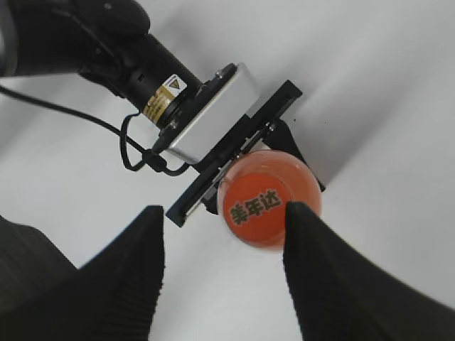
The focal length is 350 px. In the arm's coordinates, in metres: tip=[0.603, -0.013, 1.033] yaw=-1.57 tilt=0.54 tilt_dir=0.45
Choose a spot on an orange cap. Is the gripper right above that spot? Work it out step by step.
Orange cap: pixel (252, 206)
Spot straight below the gripper: (250, 216)
Error right in the image ≈ 0.001 m
Error up in the image ≈ 0.005 m
Image right, in the arm's axes = (cos(yaw), sin(yaw)) = (cos(-1.57), sin(-1.57)) = (0.001, -1.000)
Image up, in the arm's axes = (-sin(yaw), cos(yaw)) = (1.000, 0.001)
Move = error right · image right + error up · image up = 0.001 · (0.001, -1.000) + 0.005 · (1.000, 0.001) = (0.005, -0.001) m
New position = tip + move = (0.603, -0.013) + (0.005, -0.001) = (0.608, -0.014) m
Distance to move = √(0.005² + (-0.001)²) = 0.005 m
Lined up (within 0.02 m)? 0.005 < 0.02, so yes
